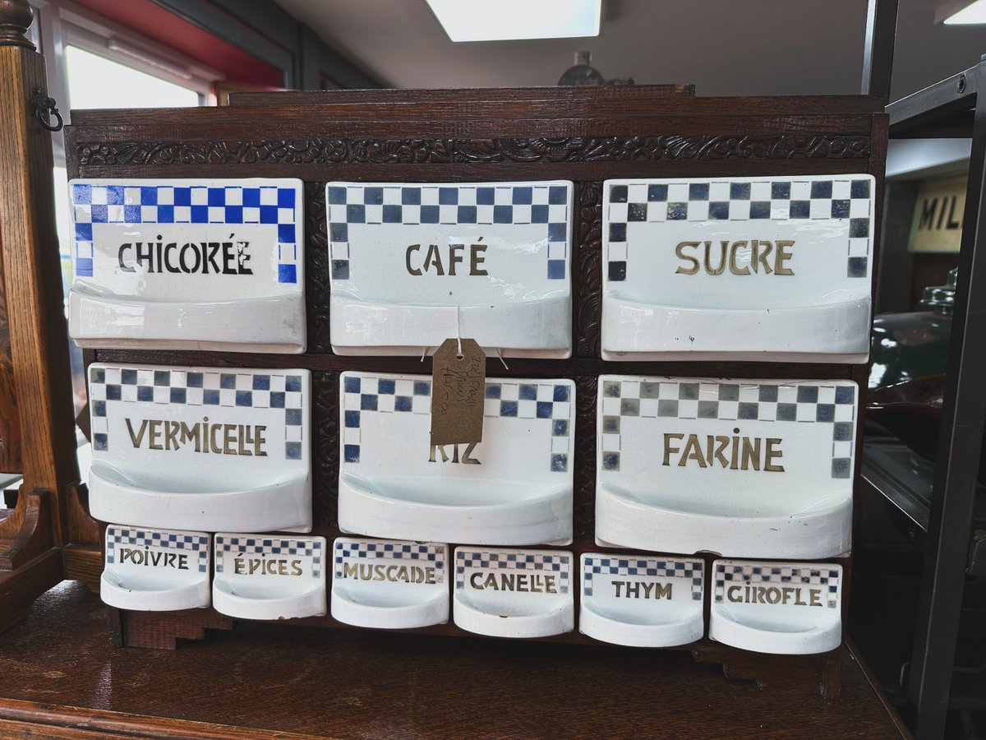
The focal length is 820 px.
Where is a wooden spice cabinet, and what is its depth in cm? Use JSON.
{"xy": [480, 157], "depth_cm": 57.2}
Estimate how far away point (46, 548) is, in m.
0.704
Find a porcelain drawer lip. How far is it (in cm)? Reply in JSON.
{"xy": [735, 321], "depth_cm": 52.7}
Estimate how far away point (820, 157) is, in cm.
54.8
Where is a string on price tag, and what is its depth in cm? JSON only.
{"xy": [458, 393], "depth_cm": 56.2}
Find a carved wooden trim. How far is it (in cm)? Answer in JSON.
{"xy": [477, 150], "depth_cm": 57.1}
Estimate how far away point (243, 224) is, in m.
0.591
